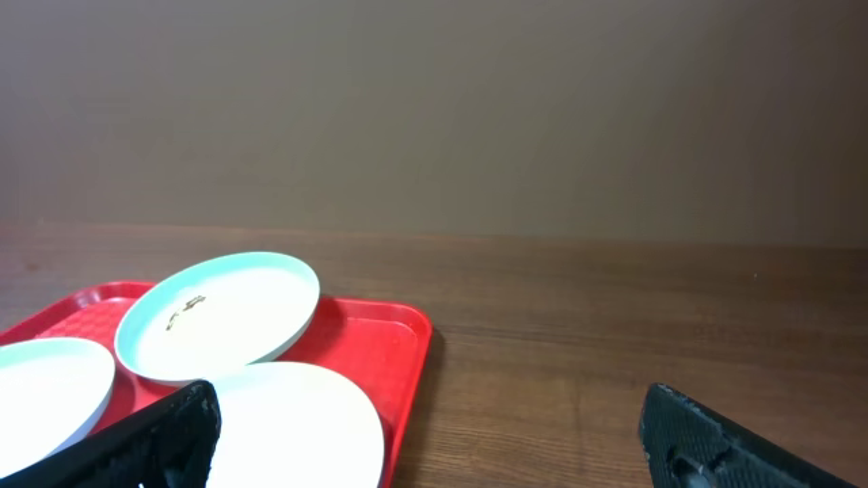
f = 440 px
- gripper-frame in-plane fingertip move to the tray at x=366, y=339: left by 6 centimeters / down by 18 centimeters
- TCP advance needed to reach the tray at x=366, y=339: 27 centimeters
